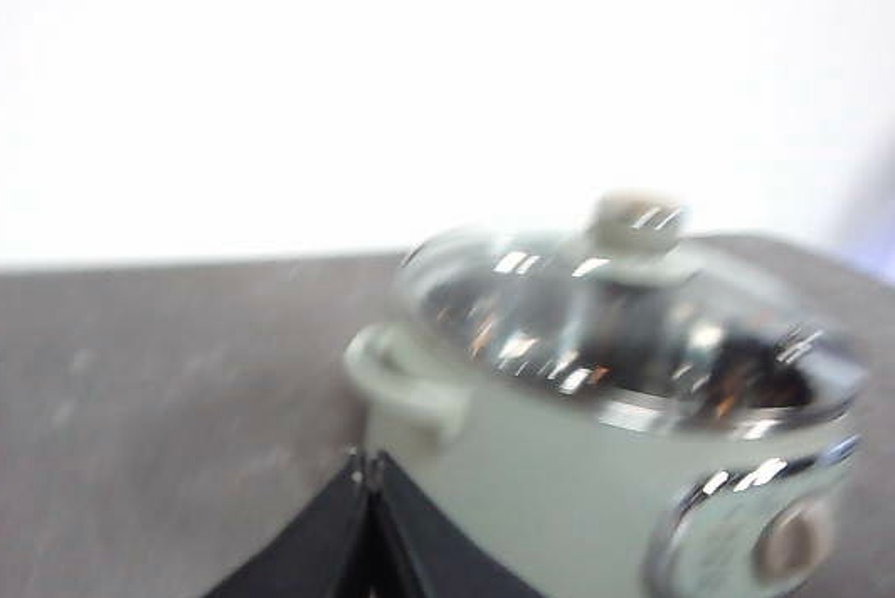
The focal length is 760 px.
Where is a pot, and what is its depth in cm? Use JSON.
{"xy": [613, 398], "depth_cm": 31.7}
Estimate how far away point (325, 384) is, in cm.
58.4
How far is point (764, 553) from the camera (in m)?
0.326
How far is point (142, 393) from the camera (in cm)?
54.5
